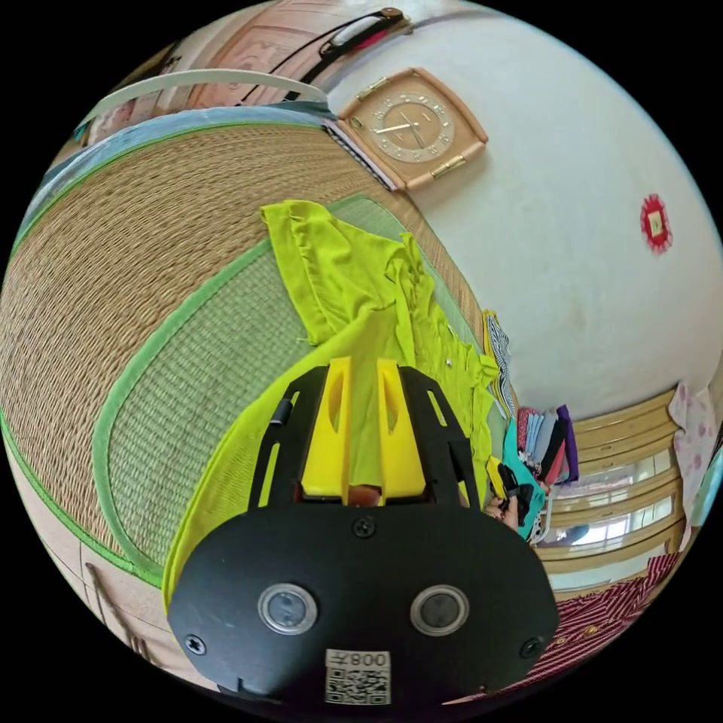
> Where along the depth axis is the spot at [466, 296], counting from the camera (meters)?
Around 0.791 meters
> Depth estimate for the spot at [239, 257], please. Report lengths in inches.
Around 7.4 inches
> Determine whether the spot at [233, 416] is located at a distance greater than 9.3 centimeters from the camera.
Yes
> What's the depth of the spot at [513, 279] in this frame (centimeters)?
Around 76.3 centimeters
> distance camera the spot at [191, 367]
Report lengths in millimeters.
Around 140 millimeters
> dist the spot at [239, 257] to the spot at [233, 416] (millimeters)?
Around 167 millimeters
